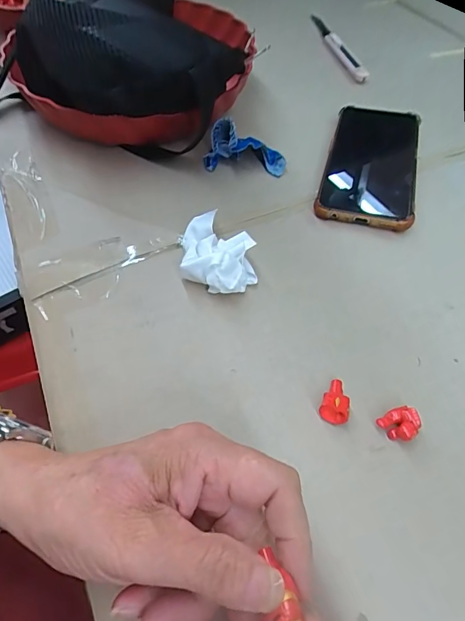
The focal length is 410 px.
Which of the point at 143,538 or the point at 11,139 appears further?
the point at 11,139

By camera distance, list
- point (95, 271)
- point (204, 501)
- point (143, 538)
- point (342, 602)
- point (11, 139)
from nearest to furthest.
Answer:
1. point (143, 538)
2. point (204, 501)
3. point (342, 602)
4. point (95, 271)
5. point (11, 139)

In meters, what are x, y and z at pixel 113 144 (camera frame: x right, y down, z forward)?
(-0.111, -0.155, 0.385)

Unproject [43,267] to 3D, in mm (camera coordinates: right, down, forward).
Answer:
(-144, -33, 315)

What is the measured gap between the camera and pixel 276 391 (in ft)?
0.84

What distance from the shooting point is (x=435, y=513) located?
21.9cm

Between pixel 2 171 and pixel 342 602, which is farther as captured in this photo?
pixel 2 171

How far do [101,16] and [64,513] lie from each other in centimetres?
36.5

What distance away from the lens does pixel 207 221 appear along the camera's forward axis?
30.8 centimetres

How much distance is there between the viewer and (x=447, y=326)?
28.2cm

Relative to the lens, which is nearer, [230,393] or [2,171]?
[230,393]

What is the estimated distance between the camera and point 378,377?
26.0 cm

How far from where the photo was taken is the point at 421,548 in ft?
0.69

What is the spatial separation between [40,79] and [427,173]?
0.34 metres

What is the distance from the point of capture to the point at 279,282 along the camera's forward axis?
11.82 inches

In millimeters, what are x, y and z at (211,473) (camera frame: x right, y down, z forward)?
(-8, 66, 168)

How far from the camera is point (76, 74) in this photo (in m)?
0.31

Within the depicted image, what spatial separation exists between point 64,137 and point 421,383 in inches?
14.67

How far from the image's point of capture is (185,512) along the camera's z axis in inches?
6.68

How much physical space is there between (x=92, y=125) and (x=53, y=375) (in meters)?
0.22

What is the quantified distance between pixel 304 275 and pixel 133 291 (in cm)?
12.5

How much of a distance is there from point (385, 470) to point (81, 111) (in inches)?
13.57

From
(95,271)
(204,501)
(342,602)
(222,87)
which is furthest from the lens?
(222,87)
